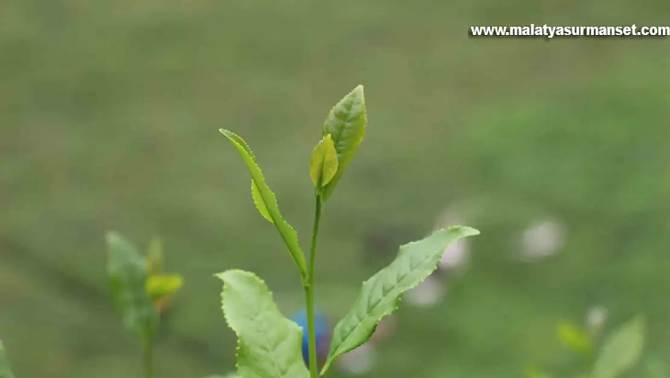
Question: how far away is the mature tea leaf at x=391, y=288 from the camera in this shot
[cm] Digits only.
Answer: 24.2

